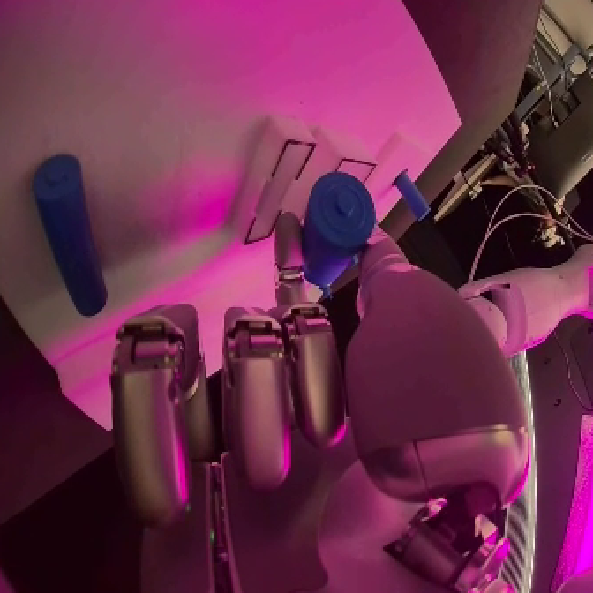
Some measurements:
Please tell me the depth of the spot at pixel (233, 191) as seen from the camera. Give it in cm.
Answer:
about 10.9 centimeters
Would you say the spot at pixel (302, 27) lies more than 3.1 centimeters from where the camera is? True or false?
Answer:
true
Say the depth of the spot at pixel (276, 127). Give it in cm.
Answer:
about 8.7 centimeters
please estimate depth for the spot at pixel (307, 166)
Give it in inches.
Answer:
about 4.2 inches
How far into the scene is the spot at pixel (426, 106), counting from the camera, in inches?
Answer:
about 5.8 inches
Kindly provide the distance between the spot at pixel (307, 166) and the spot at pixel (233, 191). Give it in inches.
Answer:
about 1.4 inches
